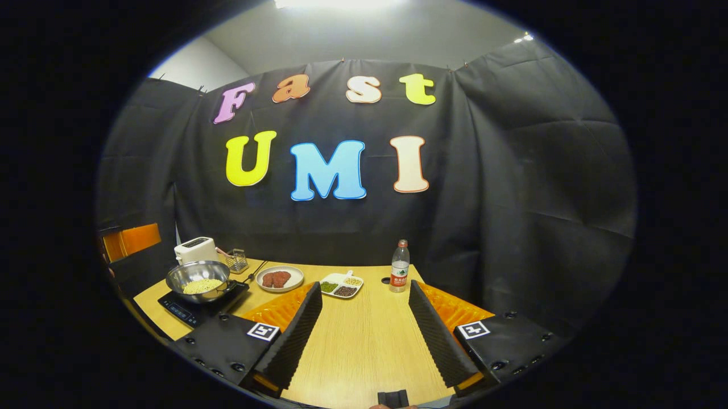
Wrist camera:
(1) So is pixel (517, 171) further from the camera than 32 cm, would you say? Answer yes or no.
Solution: yes
(2) How far is the table at (364, 346) from where the picture was taken? (in cm) Roughly is fine. Leave out the unit.
Solution: 33
(3) What distance separates pixel (468, 115) from the camera? (in cm) Roughly is fine. Leave out the unit.
Solution: 74
(4) Tell me if pixel (348, 113) is beyond 40 cm from the camera. Answer yes or no.
Solution: yes
(5) What's the distance from my viewpoint to pixel (485, 141)? (in cm) Roughly is fine. Leave out the unit.
Solution: 68
(6) Compute the depth of pixel (480, 163) in camera coordinates. (in cm) Roughly is fine. Leave out the unit.
Solution: 74
